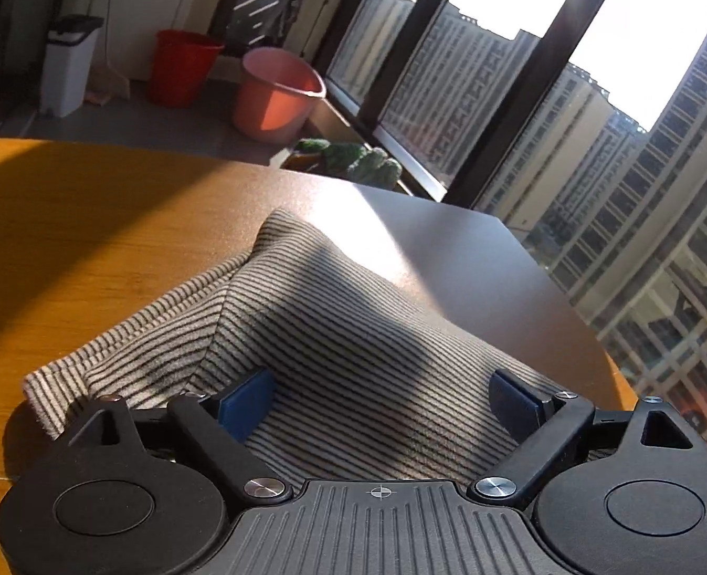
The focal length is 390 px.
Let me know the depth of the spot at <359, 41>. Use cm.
174.8 cm

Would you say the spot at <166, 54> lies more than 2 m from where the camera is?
no

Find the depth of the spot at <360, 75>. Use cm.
175.1 cm

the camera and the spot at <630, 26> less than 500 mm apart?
no

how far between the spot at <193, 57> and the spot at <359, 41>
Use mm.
857 mm

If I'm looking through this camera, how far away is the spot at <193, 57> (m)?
1.402 m

